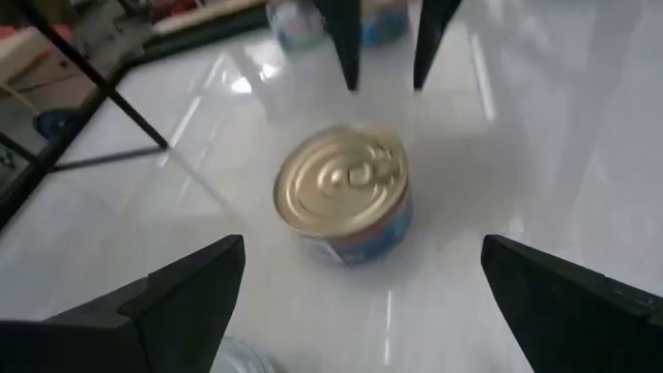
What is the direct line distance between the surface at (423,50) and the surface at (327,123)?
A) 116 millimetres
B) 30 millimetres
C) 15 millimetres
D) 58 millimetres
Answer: A
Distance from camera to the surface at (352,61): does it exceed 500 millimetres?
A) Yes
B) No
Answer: B
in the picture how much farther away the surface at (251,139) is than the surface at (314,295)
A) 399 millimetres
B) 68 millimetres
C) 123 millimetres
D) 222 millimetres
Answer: C
